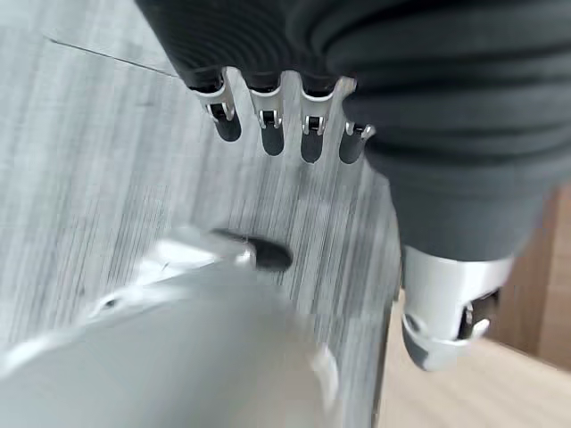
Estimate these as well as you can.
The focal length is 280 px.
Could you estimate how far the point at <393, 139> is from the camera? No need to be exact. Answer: 6 cm
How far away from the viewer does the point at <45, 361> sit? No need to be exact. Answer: 16 cm
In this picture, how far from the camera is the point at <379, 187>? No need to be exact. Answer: 69 cm
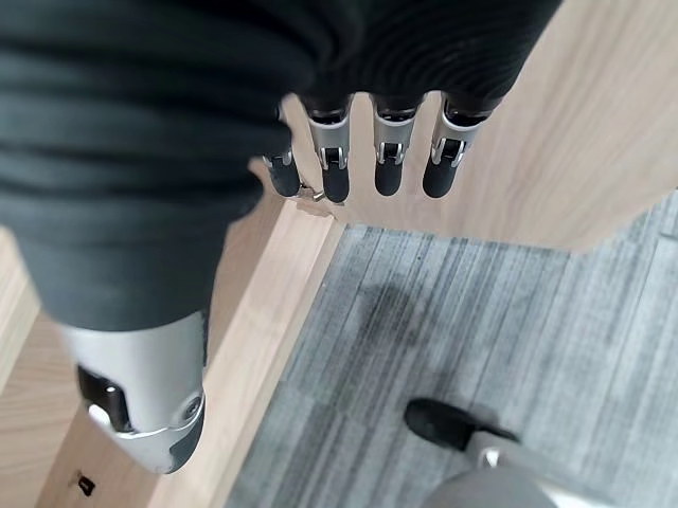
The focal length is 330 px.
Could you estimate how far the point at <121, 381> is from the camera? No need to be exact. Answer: 7 cm
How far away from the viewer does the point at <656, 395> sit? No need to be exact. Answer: 51 cm
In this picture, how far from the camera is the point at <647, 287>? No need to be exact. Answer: 54 cm
